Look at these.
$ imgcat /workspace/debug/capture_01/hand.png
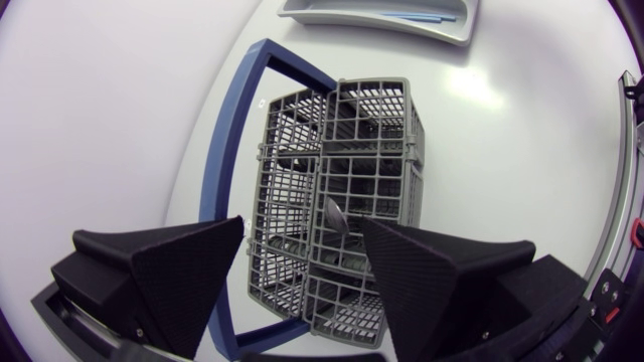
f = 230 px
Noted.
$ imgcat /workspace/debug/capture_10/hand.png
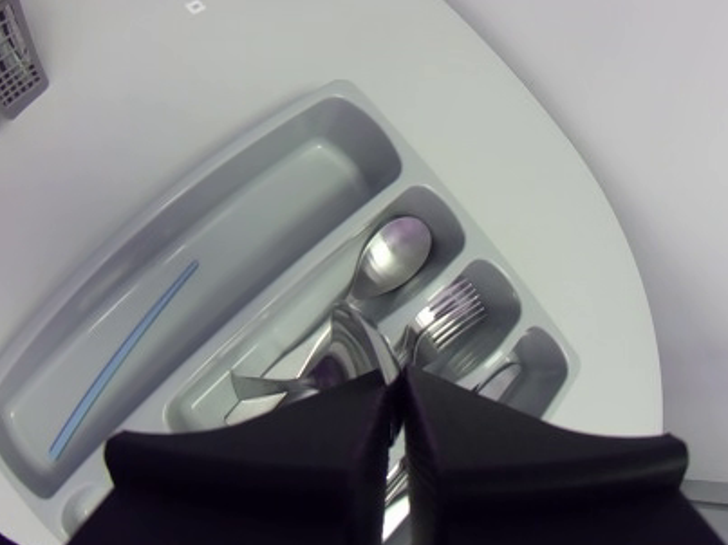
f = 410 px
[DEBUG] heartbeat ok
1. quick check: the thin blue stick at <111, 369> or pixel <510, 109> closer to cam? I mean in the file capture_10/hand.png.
thin blue stick at <111, 369>
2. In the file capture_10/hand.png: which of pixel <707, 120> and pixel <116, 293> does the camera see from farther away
pixel <707, 120>
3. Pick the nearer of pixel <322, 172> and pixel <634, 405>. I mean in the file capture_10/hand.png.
pixel <322, 172>
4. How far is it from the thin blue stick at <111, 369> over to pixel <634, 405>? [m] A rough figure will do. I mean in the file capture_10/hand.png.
0.50
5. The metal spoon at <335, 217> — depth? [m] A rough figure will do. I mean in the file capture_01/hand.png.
0.17
